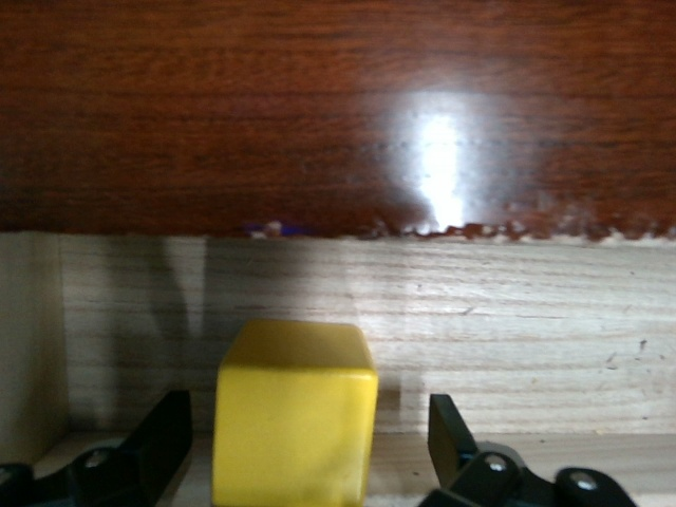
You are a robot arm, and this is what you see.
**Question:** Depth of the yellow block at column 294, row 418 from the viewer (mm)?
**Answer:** 127 millimeters

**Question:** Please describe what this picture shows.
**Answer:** A yellow block sits between two black gripper fingers inside a light wooden compartment, below a glossy reddish-brown wooden panel with a chipped lower edge.

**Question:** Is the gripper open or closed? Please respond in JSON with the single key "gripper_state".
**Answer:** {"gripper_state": "open"}

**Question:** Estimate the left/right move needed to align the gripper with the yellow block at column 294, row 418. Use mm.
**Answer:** left: 4 millimeters

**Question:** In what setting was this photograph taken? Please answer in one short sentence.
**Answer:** It was taken at a wooden compartment, such as a drawer or shelf, with a pale interior.

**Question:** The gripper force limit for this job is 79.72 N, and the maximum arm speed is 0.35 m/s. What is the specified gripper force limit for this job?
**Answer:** 79.72 N

